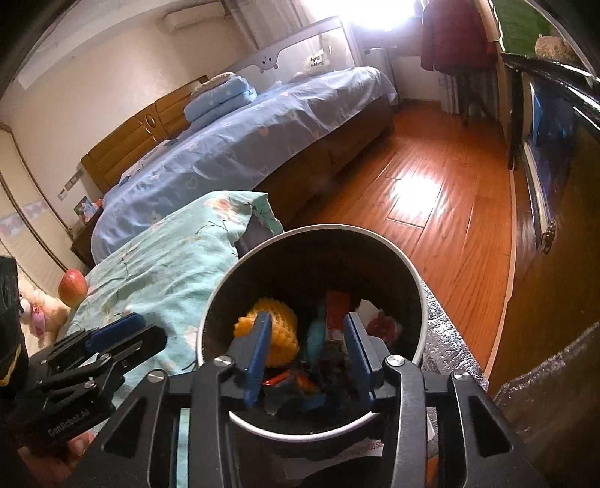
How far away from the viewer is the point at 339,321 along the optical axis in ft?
0.82

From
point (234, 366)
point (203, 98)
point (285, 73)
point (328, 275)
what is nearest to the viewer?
point (234, 366)

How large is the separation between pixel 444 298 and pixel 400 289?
49.4 centimetres

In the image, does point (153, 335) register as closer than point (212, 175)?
Yes

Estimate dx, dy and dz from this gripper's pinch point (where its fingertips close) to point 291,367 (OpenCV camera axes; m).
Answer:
(-0.013, 0.069, 0.077)

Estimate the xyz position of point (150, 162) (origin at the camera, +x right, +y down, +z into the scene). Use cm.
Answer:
(-121.8, -75.6, 142.7)

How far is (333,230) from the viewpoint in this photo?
226 millimetres

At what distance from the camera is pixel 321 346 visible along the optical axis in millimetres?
237

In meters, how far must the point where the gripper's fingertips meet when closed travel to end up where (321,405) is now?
0.12

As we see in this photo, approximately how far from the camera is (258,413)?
0.519ft

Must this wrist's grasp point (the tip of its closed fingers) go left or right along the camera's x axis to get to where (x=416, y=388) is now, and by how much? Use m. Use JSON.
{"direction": "right", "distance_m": 0.035}

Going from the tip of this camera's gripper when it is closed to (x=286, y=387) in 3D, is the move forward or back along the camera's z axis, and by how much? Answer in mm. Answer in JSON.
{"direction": "forward", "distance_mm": 65}

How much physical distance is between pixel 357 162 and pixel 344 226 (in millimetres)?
1115

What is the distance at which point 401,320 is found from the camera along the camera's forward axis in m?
0.20

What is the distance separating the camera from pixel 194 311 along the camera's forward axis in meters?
0.20

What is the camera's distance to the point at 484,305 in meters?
0.50

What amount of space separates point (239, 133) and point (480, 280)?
0.87 metres

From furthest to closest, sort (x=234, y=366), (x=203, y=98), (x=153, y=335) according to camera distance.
1. (x=203, y=98)
2. (x=153, y=335)
3. (x=234, y=366)

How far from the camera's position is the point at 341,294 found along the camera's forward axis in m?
0.28

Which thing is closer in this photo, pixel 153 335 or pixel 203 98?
pixel 153 335

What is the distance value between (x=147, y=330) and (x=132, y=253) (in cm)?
31.5

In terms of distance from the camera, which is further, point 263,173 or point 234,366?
point 263,173

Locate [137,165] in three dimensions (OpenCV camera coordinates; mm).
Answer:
(-1500, -826, 1558)

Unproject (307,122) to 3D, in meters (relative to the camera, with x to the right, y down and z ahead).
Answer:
(0.012, -0.518, 0.782)

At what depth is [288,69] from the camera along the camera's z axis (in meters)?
1.47

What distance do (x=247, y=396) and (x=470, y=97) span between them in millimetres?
2211

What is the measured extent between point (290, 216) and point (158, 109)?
2.17 metres
